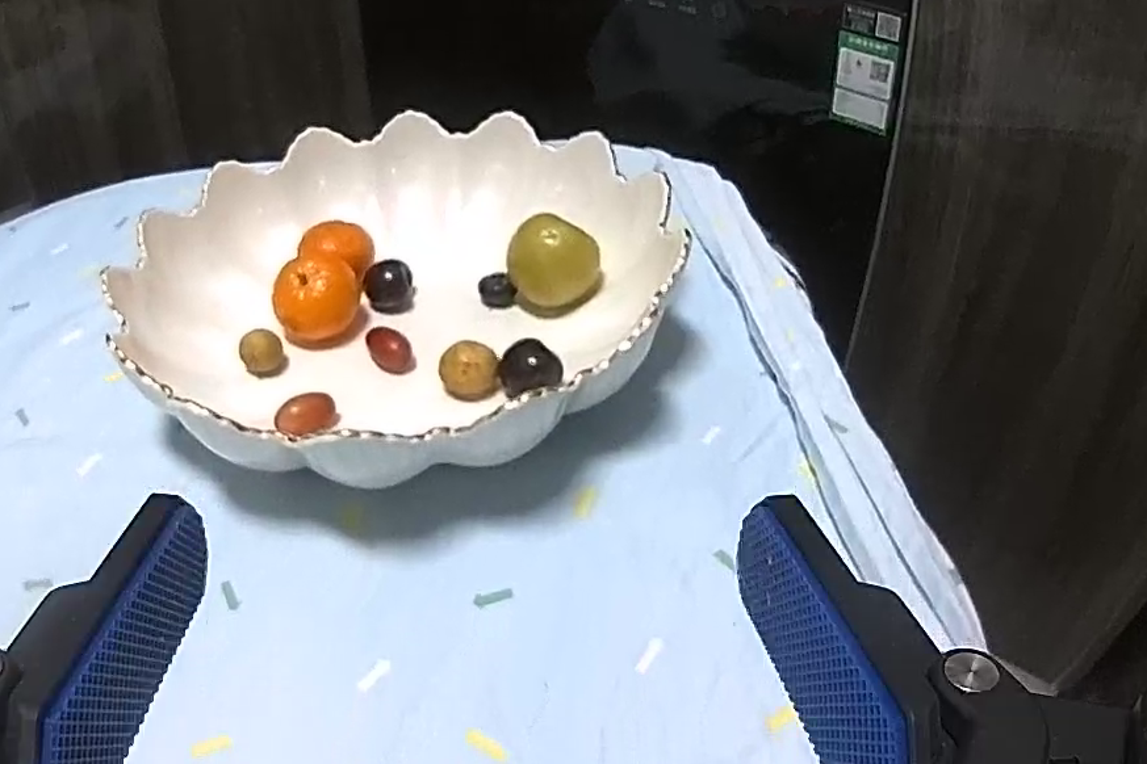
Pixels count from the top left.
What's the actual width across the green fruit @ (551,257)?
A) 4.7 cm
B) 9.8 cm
A
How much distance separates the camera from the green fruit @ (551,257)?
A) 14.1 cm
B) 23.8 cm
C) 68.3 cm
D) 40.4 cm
D
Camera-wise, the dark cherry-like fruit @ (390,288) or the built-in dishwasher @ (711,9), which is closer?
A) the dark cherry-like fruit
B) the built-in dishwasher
A
